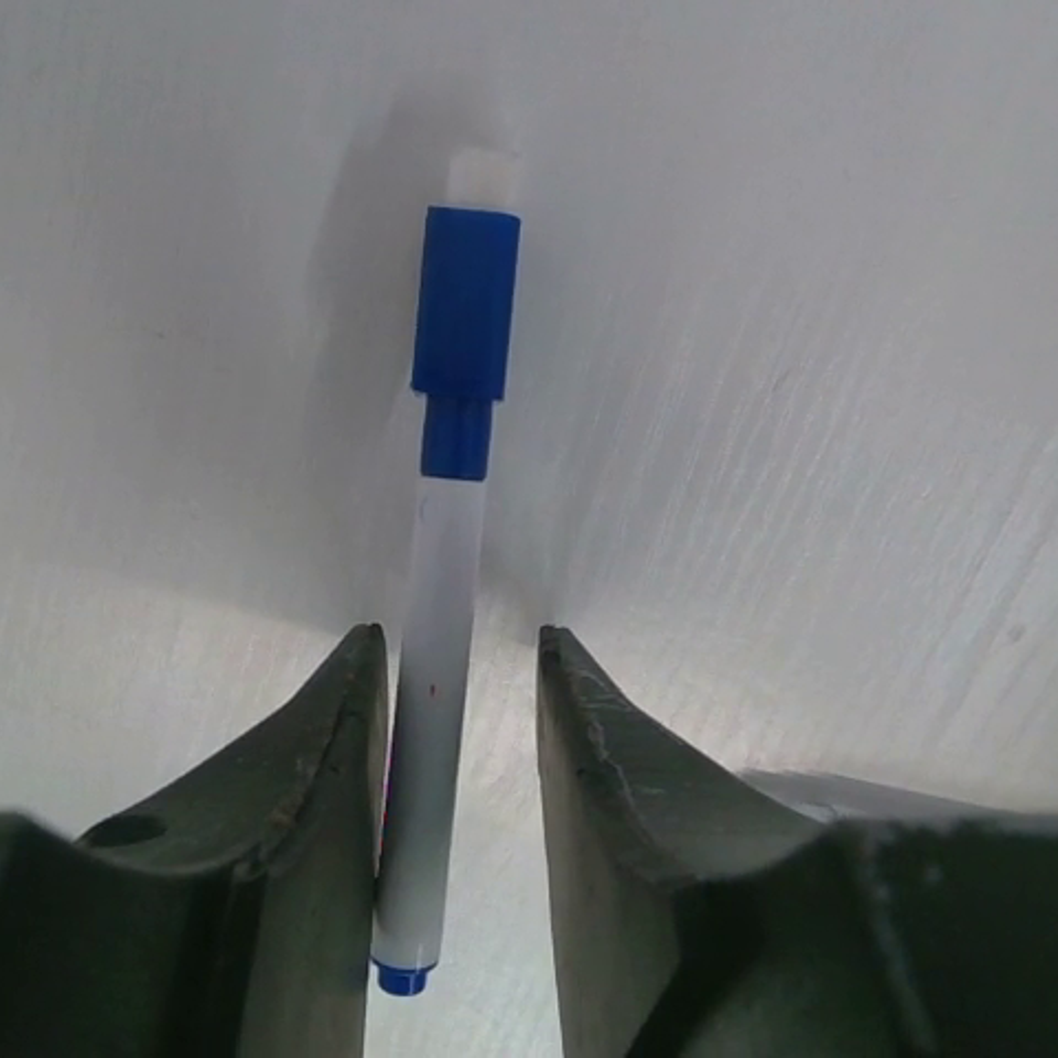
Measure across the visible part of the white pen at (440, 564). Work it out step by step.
Real size ~ 12.3 cm
Edge pixels: (400, 995), (479, 150)
Size in the image = sqrt((479 - 400)**2 + (995 - 150)**2) = 849 px
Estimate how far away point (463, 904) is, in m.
0.175
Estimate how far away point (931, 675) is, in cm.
15.9
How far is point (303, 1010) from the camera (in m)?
0.072
